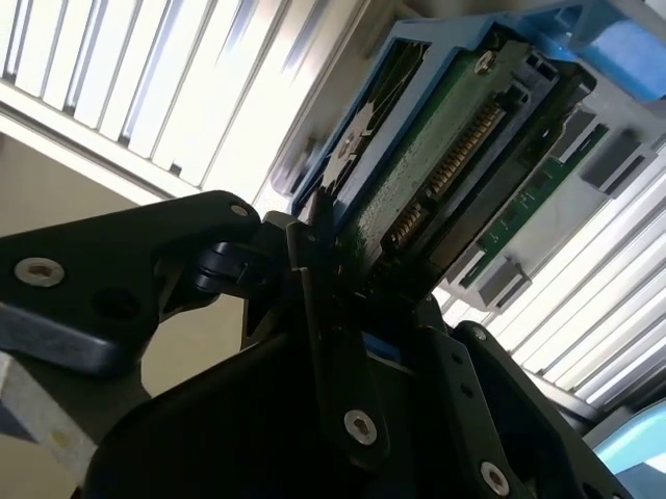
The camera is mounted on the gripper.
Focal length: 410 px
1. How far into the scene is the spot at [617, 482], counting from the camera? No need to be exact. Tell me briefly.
I'd estimate 3in.
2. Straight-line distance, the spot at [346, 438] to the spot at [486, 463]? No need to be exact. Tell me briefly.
I get 1in.
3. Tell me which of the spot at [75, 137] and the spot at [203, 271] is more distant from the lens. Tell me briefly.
The spot at [75, 137] is the farther one.
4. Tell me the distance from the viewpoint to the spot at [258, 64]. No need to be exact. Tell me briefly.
That's 11in.
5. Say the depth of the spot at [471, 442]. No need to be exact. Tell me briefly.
I'd estimate 3in.
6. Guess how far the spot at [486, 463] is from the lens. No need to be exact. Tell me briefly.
Roughly 3in from the viewpoint.
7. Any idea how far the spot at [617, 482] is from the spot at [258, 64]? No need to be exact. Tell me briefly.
Approximately 11in.
